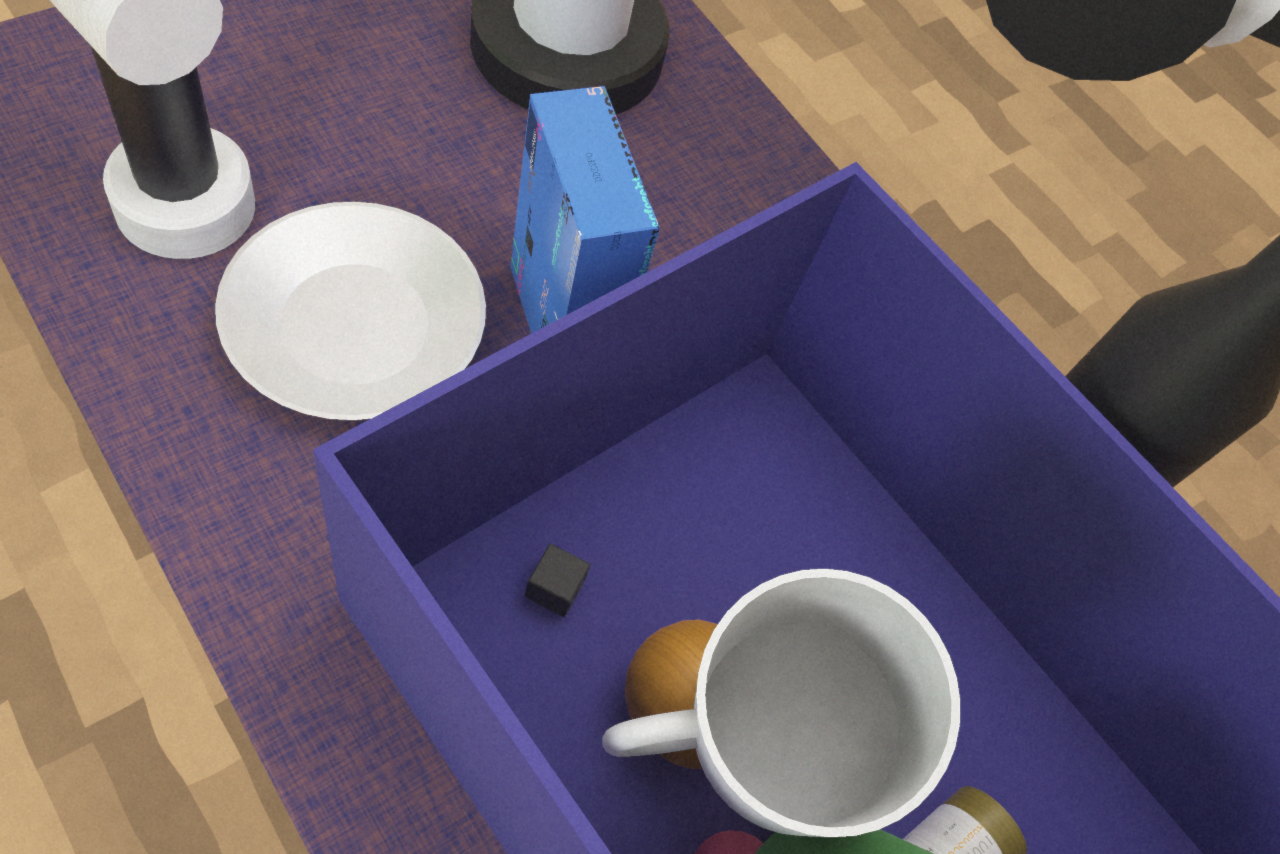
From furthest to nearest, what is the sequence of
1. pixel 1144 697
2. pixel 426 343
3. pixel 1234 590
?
1. pixel 426 343
2. pixel 1144 697
3. pixel 1234 590

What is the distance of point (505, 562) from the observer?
613 mm

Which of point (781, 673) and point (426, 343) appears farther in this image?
point (426, 343)

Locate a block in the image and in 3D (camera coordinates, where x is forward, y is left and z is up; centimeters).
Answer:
(557, 580), at (58.7, 4.2, -7.9)

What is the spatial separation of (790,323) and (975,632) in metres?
0.205

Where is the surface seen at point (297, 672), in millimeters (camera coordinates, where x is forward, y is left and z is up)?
(569, 171, -123)

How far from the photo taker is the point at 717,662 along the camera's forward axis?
490mm

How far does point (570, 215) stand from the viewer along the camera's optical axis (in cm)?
55.2

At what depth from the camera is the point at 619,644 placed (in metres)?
0.601

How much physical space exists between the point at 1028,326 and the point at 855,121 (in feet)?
1.440

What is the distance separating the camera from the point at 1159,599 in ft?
1.758

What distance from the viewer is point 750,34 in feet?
6.236

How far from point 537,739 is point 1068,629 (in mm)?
283

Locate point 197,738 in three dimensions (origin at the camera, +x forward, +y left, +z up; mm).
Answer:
(1227, 476, -335)

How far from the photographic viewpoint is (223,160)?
0.669 m

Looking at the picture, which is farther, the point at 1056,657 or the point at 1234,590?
the point at 1056,657

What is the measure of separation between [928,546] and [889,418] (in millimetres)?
82

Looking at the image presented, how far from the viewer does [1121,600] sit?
55.7cm

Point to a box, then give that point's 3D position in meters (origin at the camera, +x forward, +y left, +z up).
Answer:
(577, 207), at (0.550, 0.030, 0.106)
